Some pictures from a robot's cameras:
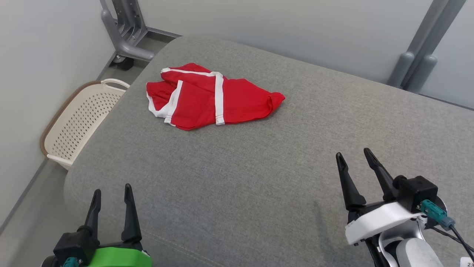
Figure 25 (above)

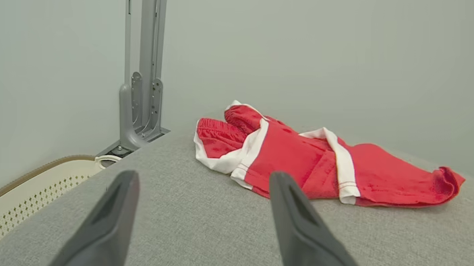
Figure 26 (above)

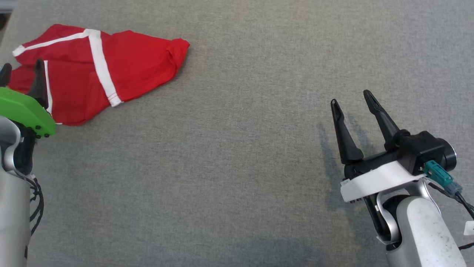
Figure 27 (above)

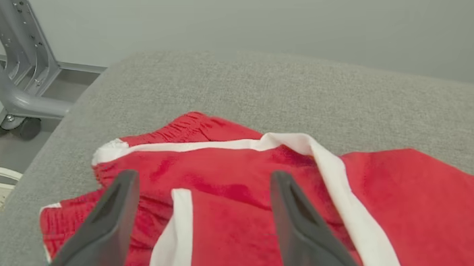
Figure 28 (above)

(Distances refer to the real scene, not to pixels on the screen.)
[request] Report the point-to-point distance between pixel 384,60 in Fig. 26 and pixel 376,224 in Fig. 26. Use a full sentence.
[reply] Taking depth into account, pixel 384,60 in Fig. 26 and pixel 376,224 in Fig. 26 are 51.5 centimeters apart.
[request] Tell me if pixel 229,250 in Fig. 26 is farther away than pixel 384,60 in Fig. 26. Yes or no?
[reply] No.
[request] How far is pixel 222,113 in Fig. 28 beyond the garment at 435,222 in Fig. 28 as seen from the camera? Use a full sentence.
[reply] Along the optical axis, pixel 222,113 in Fig. 28 is offset behind the garment at 435,222 in Fig. 28 by 8.9 centimeters.
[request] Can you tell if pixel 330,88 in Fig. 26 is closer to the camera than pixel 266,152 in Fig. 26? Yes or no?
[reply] No.
